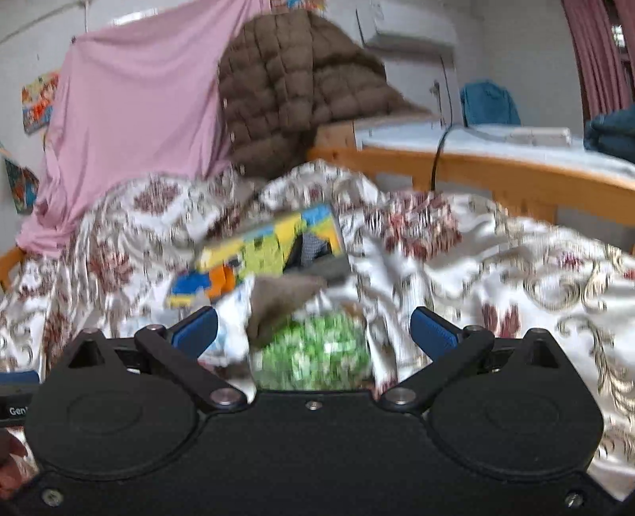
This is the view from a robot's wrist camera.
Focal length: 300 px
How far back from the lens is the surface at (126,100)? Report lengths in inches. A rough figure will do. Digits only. 40
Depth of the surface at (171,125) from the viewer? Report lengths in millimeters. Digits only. 1173
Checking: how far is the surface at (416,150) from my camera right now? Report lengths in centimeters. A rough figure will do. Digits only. 55
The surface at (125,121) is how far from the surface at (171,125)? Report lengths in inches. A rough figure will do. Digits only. 9
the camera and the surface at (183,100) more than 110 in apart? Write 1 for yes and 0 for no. 0
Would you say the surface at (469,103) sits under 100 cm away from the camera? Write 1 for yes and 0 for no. 0
